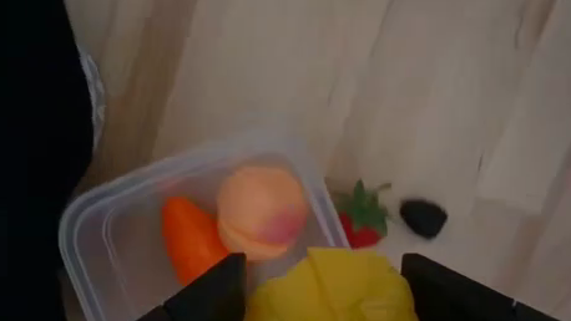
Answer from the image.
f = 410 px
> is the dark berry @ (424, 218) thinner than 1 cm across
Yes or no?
no
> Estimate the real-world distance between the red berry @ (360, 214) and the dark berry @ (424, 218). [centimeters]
I get 3.7 cm.
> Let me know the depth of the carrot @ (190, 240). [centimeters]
Depth: 22.0 cm.
